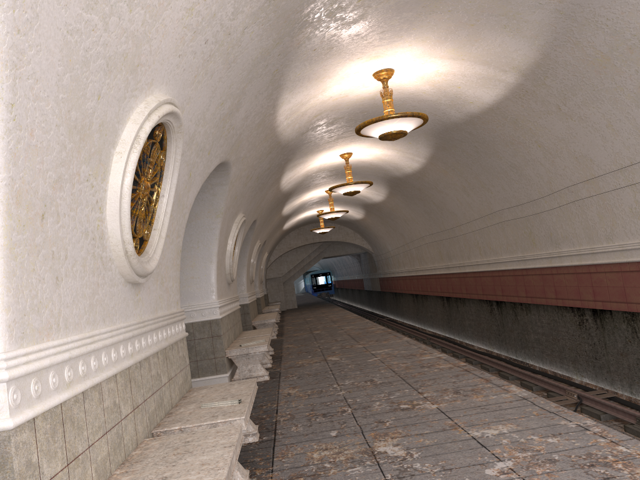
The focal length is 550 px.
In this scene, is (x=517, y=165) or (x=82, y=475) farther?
(x=517, y=165)

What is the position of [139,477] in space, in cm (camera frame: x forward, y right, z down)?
(267, -87, 115)

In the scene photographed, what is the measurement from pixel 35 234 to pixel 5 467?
0.86 m

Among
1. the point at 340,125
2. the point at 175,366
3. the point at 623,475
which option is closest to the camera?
the point at 623,475

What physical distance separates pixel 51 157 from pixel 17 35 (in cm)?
56

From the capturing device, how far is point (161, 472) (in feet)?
8.89

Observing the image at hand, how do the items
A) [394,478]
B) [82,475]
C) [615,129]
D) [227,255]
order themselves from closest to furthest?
[82,475] < [394,478] < [615,129] < [227,255]

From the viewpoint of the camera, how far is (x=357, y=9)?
548cm

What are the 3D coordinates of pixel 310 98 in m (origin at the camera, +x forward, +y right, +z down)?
(7.56, -0.12, -1.93)

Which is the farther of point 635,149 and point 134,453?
point 635,149

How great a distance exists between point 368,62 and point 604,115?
2.95m

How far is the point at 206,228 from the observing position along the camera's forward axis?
774cm

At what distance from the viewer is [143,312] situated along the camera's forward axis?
3834 mm

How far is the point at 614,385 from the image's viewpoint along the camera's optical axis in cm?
838

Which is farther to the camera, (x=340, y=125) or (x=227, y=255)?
(x=340, y=125)

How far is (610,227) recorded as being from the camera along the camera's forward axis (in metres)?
7.71

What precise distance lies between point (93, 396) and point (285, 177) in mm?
9431

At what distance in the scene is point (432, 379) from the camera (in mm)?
6389

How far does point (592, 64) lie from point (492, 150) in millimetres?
3461

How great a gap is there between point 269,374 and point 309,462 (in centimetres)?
439

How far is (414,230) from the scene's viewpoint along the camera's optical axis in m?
17.8

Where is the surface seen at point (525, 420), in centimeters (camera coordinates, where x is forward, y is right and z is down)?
(437, 162, 142)

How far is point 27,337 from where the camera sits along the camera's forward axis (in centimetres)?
211
